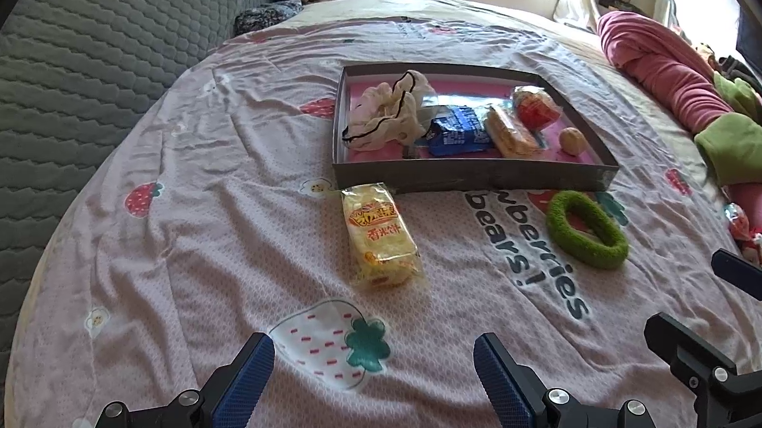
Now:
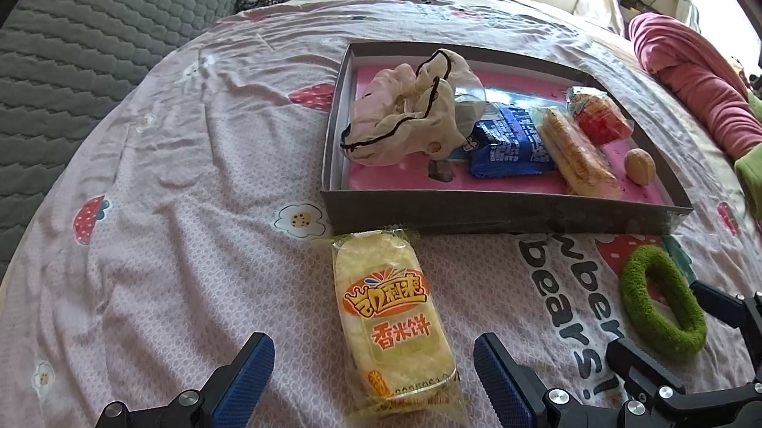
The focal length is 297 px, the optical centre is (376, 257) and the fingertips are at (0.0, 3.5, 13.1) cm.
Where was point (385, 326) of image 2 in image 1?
[374, 230]
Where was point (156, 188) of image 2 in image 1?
[202, 175]
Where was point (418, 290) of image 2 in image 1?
[393, 212]
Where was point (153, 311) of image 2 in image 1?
[214, 246]
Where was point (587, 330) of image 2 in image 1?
[518, 245]
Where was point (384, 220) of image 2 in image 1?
[372, 182]
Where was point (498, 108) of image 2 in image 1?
[450, 109]
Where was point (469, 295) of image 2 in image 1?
[429, 224]
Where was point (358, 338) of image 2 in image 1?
[358, 236]
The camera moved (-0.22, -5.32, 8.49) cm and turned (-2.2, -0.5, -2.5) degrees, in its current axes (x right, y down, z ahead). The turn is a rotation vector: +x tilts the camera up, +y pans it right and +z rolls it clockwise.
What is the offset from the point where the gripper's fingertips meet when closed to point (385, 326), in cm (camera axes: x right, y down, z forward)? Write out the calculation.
Same point in image 1: (374, 230)
Lens distortion: small
Corrected for the turn = (374, 230) rotated by (2.2, 0.5, 2.5) degrees = (378, 218)
Parallax in y = 218 - 326 = -108 px
Pixels from centre = 218 - 257 = -39 px
Depth = (focal length * move down - pixels from centre * move ahead) / parallax = (297 * (-5.32) - (-39) * 8.49) / (-108) = (-1580.04 - (-331.11)) / (-108) = -1248.93 / (-108) = 11.6 cm
Right of the camera = (x - centre x) * depth / focal length = (385 - 376) * 11.6 / 297 = 0.4 cm
Down from the camera = (y - centre y) * depth / focal length = (326 - 257) * 11.6 / 297 = 2.7 cm
Offset = (right, down, depth) - fingertips = (0.4, 2.7, 11.6) - (0.0, 3.5, 13.1) = (0.4, -0.8, -1.5) cm
Would the fingertips close on that exact spot? maybe
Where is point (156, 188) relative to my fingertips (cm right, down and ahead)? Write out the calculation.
Same point in image 1: (202, 175)
Lens distortion: too large to triangulate
Depth by eye: about 19.1 cm
Right of the camera: about -18.3 cm
Down from the camera: about -5.7 cm
Offset = (right, down, depth) - fingertips = (-18.3, -5.7, 19.1) - (0.0, 3.5, 13.1) = (-18.3, -9.2, 6.0) cm
Would the fingertips close on that exact spot? no
